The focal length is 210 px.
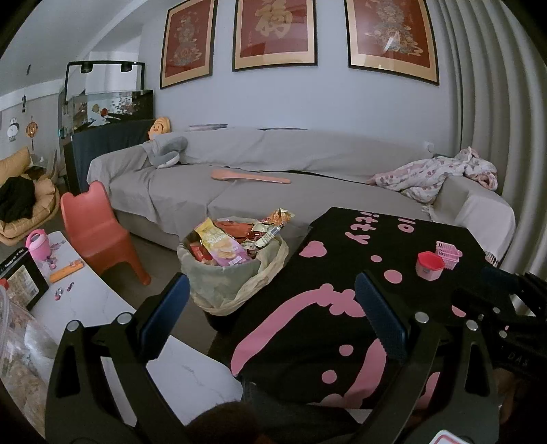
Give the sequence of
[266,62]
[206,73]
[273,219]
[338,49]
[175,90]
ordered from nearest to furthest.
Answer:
[273,219] < [338,49] < [266,62] < [206,73] < [175,90]

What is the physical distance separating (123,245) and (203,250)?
696 mm

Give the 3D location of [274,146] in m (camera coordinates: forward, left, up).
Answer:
(1.326, -0.021, 0.475)

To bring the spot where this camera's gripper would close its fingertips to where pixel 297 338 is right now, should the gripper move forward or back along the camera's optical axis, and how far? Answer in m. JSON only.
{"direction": "forward", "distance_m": 0.128}

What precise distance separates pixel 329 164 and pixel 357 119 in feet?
1.443

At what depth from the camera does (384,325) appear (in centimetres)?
7.3

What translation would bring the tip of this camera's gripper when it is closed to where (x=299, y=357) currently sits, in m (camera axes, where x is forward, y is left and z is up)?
(0.096, -0.037, -0.146)

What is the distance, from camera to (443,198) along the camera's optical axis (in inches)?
29.54

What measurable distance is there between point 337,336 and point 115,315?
465 millimetres

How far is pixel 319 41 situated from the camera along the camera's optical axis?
3.619 feet

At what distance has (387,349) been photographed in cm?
6.5

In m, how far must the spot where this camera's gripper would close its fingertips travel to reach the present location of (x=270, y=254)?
0.302

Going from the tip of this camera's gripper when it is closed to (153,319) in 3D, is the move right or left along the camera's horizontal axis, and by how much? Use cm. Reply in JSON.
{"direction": "left", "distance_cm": 4.8}

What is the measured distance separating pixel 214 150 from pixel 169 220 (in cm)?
70.4

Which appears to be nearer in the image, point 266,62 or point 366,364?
point 366,364

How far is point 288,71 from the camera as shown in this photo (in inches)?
50.94

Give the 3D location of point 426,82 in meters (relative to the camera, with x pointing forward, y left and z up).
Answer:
(0.935, -1.099, 0.965)

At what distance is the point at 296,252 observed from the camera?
47.8 cm

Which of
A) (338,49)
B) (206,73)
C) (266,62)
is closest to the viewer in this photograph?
(338,49)

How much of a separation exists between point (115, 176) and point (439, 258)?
191.8 centimetres

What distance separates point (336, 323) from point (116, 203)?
1553mm

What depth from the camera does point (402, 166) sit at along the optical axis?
1.044 m

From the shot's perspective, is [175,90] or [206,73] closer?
[206,73]

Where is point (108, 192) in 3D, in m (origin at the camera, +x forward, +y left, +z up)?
(1.208, 1.212, 0.191)

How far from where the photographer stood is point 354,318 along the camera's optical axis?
0.921 ft

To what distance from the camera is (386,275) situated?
36.7 cm

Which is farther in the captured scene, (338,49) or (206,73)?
(206,73)
